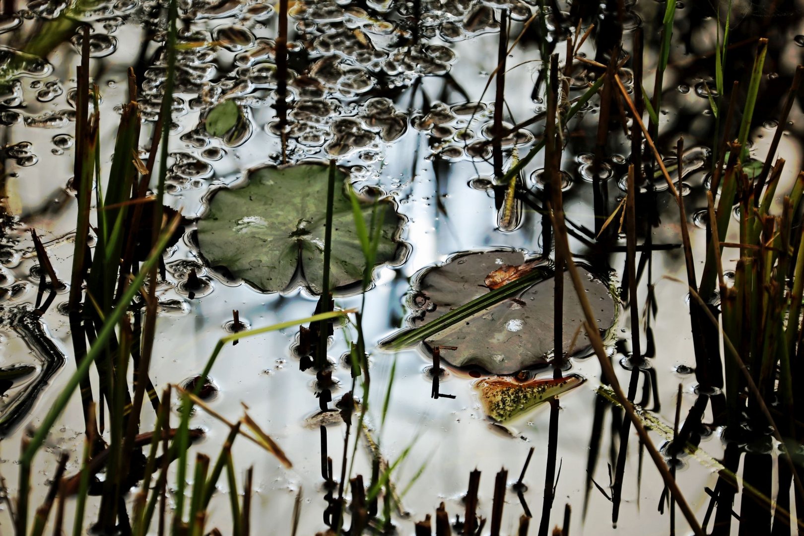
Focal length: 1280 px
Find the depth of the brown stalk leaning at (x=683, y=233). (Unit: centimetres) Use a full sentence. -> From the viewpoint of this photo, the brown stalk leaning at (x=683, y=233) is 111.9 cm away.
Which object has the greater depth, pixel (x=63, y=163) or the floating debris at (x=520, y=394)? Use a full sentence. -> Of the pair pixel (x=63, y=163) and the floating debris at (x=520, y=394), the one farther out is pixel (x=63, y=163).
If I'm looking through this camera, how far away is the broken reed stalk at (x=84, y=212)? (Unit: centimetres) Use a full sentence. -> The broken reed stalk at (x=84, y=212) is at a depth of 111.1 cm.
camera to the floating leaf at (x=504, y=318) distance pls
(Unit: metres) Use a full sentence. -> Relative to the camera, the floating leaf at (x=504, y=318) sits at a depth of 1.205 m.
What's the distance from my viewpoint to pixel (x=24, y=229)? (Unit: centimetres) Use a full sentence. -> The camera sees pixel (x=24, y=229) at a depth of 128.2 cm.
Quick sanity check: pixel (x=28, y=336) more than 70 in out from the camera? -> no
